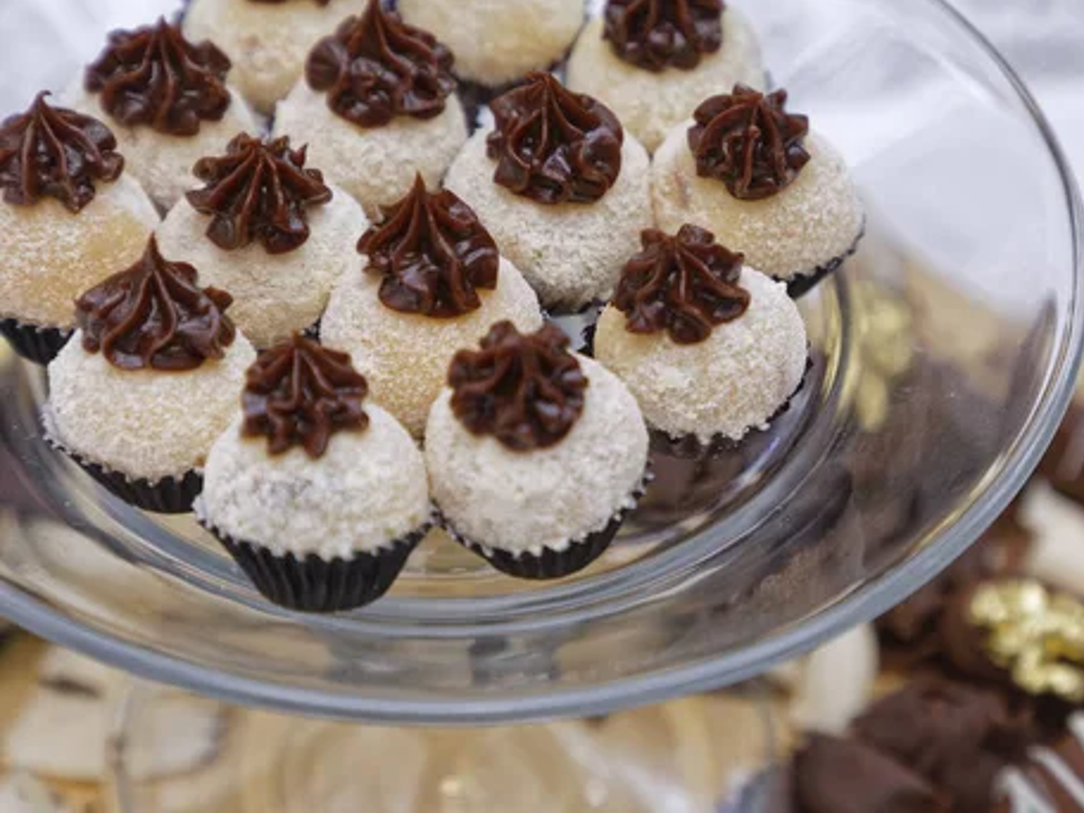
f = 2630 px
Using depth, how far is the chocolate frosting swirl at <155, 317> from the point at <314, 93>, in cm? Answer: I get 5.9 centimeters.
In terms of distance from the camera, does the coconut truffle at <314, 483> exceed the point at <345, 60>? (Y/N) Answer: N.
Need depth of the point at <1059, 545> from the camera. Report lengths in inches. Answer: I'd say 19.0 inches.
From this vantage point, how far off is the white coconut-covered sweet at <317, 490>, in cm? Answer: Somewhere near 33.5 centimeters.
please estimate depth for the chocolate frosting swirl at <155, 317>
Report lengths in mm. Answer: Roughly 350 millimeters.
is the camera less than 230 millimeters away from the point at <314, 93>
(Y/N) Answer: N.
